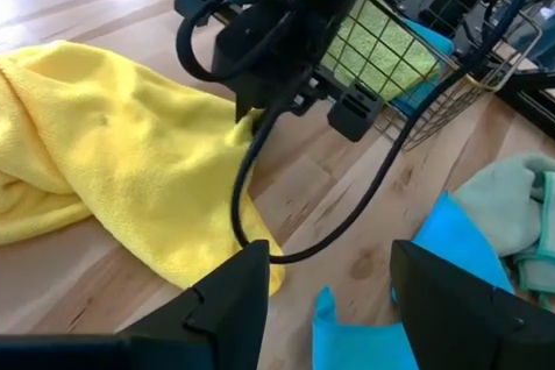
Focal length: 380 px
Sideways adjustment for the lime green towel at pixel x=550, y=211?
a: right 233mm
b: left 233mm
a
Tell me whether the yellow cloth at pixel x=70, y=137 or the blue towel at pixel x=364, y=368 is closer to the end effector's fingertips.
a: the yellow cloth
b: the blue towel
b
Compute the depth of the lime green towel at pixel x=550, y=211 in camera coordinates.
a: 140mm
b: 367mm
c: 227mm
d: 593mm
b
